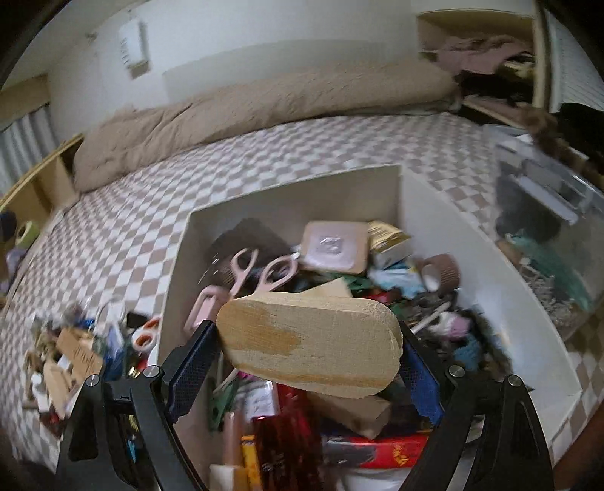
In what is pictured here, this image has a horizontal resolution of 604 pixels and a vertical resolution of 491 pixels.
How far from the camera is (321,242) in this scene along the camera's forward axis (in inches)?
9.98

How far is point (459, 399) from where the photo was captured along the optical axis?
0.172ft

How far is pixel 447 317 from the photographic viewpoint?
0.157 meters

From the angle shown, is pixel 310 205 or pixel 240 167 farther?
pixel 240 167

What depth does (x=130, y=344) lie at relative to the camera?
7.90 inches

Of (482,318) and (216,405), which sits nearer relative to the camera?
(482,318)

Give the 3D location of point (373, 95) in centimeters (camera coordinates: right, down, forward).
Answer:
(26.7, -63.5, 71.0)

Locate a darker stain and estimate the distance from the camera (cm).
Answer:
(267, 330), 9.4 cm

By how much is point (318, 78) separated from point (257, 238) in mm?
834

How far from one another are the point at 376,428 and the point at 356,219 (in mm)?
244

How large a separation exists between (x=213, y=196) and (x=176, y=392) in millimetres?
488

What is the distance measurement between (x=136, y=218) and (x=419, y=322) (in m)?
0.640

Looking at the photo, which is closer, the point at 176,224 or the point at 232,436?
the point at 232,436

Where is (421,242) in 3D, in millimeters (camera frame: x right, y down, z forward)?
(142, -21, 256)

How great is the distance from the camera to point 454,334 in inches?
5.53

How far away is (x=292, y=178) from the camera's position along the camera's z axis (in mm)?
491

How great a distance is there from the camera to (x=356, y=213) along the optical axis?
289 millimetres

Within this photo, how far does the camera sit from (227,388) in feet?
0.531
